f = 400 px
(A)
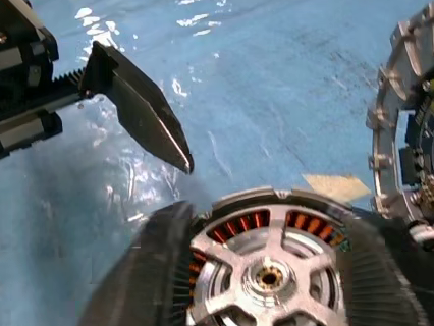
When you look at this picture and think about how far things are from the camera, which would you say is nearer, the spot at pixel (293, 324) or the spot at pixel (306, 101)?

the spot at pixel (293, 324)

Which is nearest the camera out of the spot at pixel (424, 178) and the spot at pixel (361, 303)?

the spot at pixel (361, 303)

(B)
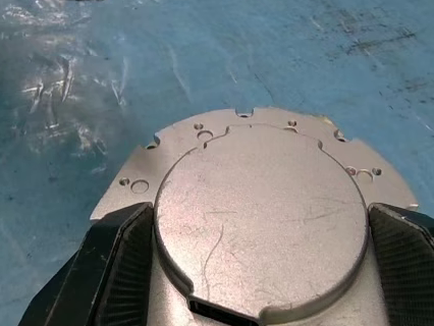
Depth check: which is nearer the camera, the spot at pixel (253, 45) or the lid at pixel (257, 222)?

the lid at pixel (257, 222)

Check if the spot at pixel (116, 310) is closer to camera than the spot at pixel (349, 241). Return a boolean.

true

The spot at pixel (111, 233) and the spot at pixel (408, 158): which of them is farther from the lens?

the spot at pixel (408, 158)

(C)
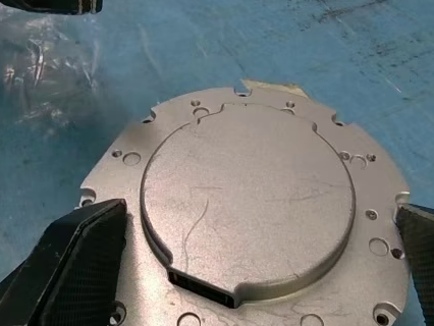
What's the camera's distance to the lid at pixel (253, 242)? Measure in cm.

about 9.0 centimeters

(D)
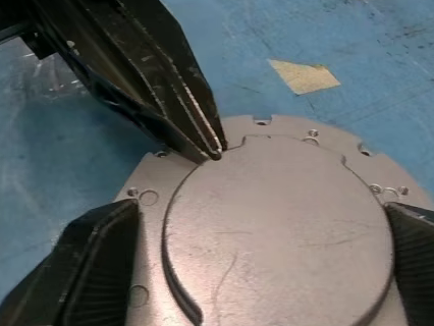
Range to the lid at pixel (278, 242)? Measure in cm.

about 9.1 centimeters

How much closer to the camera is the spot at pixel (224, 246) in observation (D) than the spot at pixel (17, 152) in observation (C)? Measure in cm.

7.9 centimeters

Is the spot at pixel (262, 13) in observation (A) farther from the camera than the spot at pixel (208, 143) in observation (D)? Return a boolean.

true

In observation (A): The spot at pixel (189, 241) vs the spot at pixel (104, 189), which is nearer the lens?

the spot at pixel (189, 241)

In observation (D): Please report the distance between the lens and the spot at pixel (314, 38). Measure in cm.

about 22.0 centimeters

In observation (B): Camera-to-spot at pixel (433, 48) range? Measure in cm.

about 25.3 centimeters

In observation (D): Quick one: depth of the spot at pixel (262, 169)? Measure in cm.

about 10.4 centimeters

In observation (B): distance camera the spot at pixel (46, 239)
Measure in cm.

about 14.5 centimeters

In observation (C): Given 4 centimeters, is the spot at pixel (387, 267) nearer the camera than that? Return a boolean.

false

